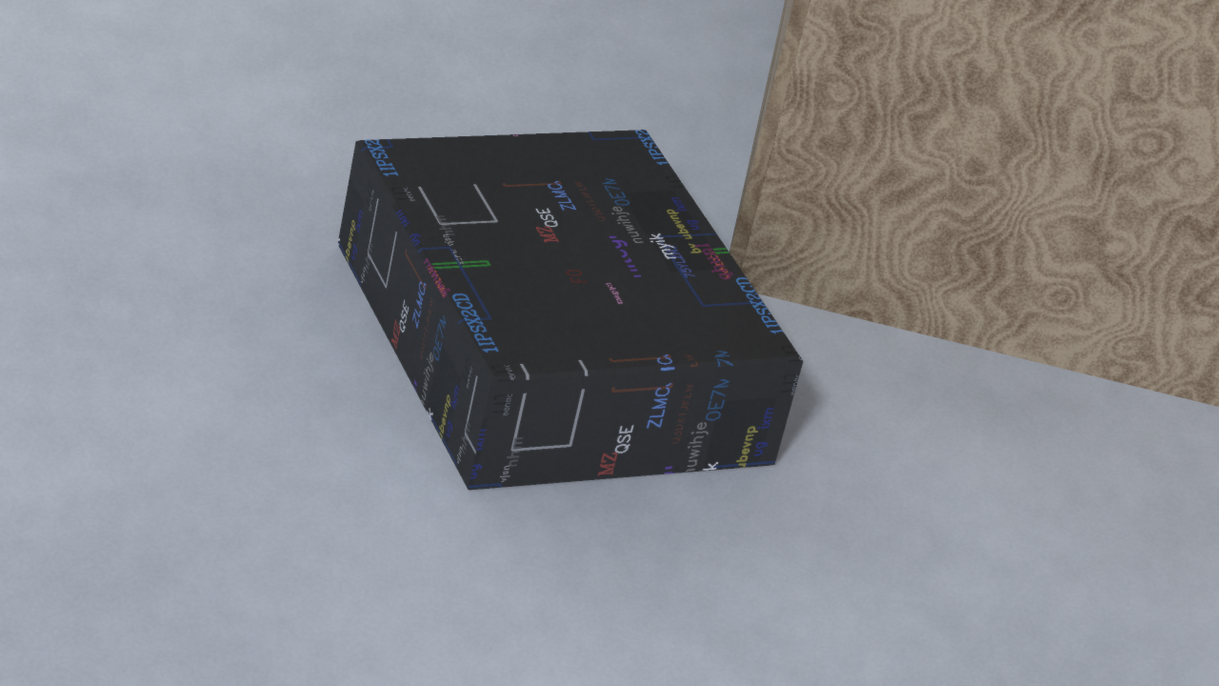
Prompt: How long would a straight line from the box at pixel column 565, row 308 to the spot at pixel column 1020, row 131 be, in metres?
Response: 0.117 meters

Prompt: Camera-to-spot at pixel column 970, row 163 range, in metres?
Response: 0.759 meters

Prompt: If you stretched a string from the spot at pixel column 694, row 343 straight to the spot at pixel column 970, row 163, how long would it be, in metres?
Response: 0.090 meters

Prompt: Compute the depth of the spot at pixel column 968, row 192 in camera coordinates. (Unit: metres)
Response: 0.763 meters

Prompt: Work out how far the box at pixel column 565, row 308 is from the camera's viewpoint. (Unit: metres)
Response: 0.711 meters

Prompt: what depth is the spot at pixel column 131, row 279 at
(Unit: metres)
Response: 0.741 meters

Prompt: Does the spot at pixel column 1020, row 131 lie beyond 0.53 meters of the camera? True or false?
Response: true

